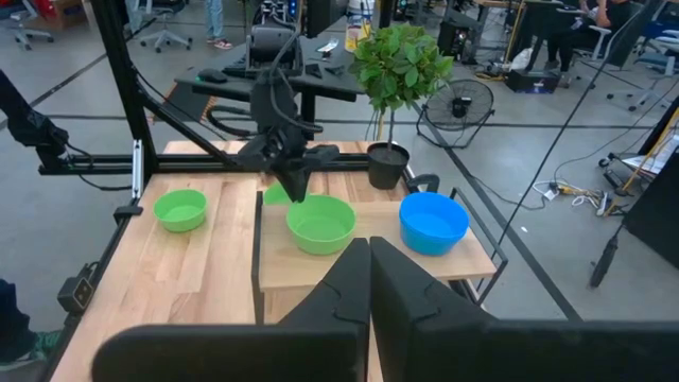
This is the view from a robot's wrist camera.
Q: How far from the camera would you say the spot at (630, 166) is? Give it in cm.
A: 255.8 cm
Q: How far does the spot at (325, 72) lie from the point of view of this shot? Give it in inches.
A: 50.8 in
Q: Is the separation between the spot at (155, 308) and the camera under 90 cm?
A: Yes
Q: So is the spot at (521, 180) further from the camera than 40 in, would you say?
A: Yes
